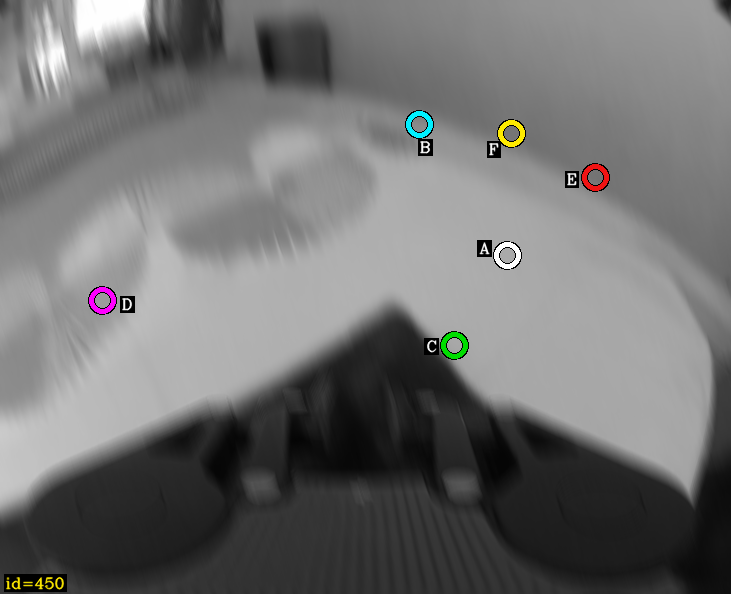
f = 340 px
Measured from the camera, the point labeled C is 23 cm away.
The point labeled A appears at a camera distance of 28 cm.
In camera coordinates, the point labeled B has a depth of 44 cm.
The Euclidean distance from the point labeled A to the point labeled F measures 58 cm.
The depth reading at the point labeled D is 26 cm.
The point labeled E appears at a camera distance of 56 cm.
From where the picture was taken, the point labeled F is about 68 cm away.
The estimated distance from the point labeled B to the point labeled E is 43 cm.
